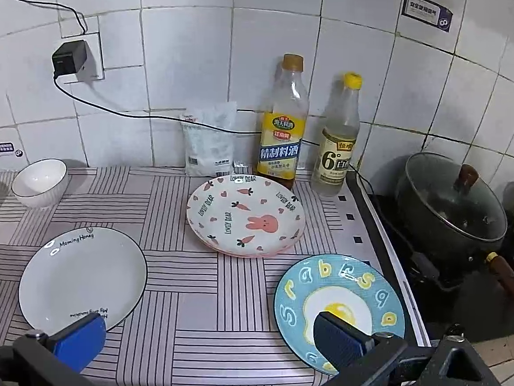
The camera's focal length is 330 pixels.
<question>More than 9 centimeters wide: is that true of the bunny plate @ (246, 217)? Yes or no?</question>
<answer>Yes</answer>
<question>Give the 3D distance separating the lidded pot @ (452, 206) and the bunny plate @ (246, 217). [cm]</question>
<answer>41.6 centimeters</answer>
